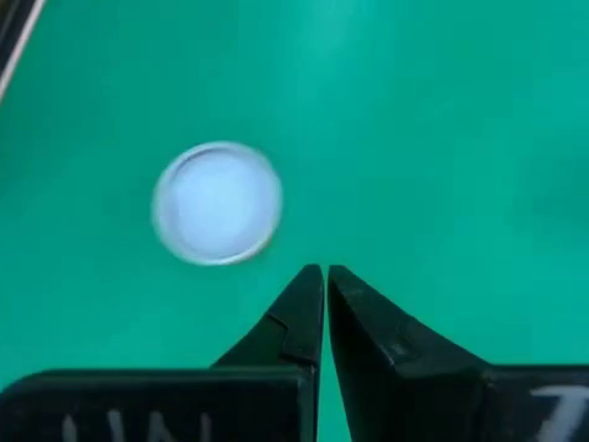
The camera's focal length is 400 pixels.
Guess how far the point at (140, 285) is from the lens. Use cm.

23.2 cm

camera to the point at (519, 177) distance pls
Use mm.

248 mm

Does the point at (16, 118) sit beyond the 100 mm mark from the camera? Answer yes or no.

Yes

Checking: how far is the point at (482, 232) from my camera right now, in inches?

9.5 in

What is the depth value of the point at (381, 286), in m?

0.236 m

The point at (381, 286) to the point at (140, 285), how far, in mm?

141 mm

